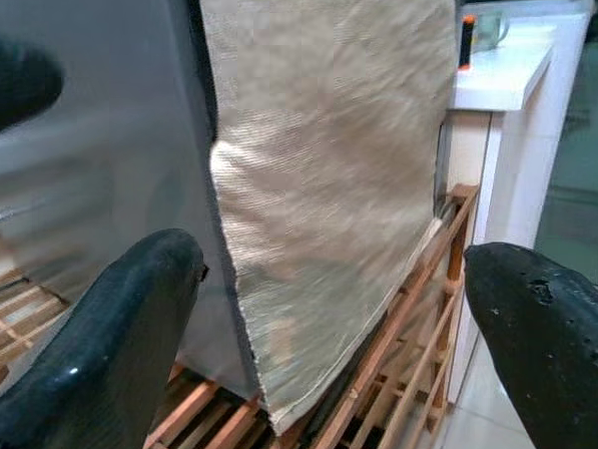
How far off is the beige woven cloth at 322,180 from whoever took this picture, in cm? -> 24.1
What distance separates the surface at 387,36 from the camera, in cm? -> 26.0
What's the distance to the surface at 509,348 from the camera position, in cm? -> 8.2
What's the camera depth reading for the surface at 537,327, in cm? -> 7.2
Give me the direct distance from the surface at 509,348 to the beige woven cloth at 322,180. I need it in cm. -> 17.0
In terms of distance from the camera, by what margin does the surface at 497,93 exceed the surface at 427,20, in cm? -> 22.8
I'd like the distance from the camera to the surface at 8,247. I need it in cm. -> 55.9
